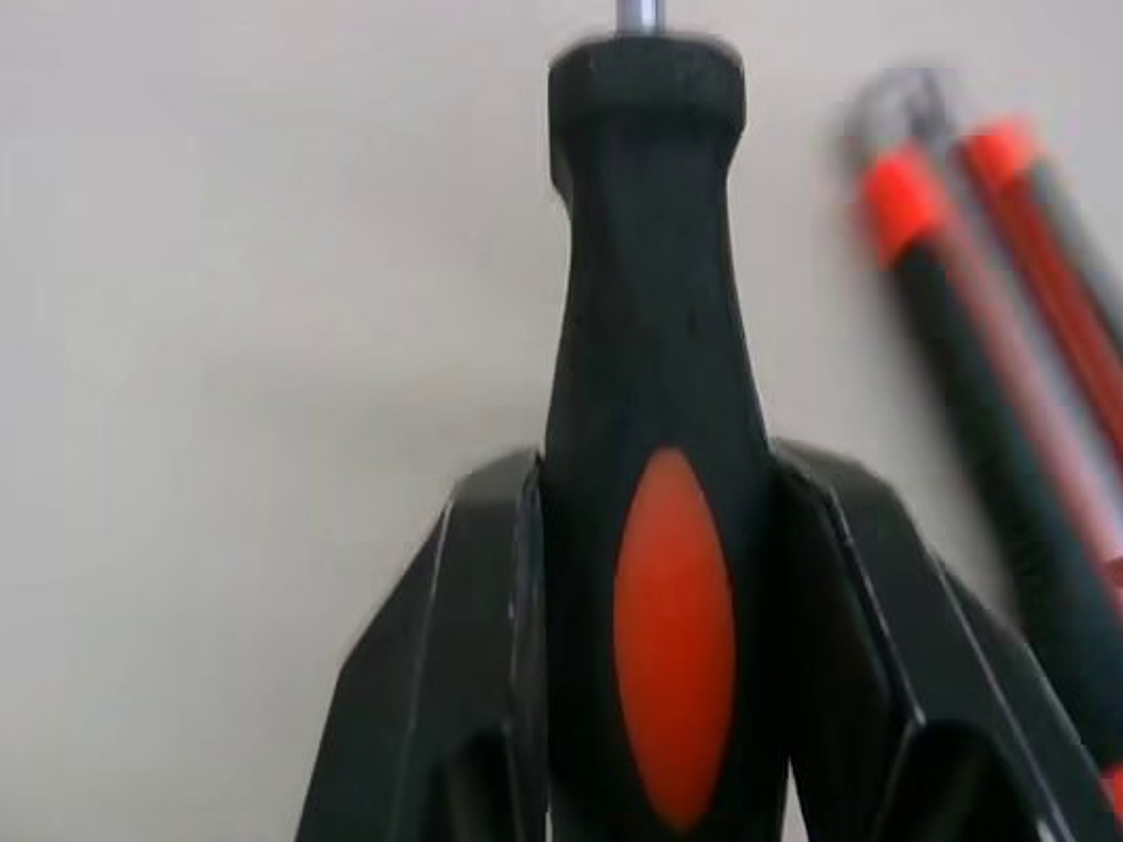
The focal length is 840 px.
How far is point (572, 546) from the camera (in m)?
0.076
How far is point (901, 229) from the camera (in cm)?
16.6
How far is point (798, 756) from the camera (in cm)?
7.4
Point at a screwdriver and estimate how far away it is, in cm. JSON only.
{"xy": [656, 470], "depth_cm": 7.6}
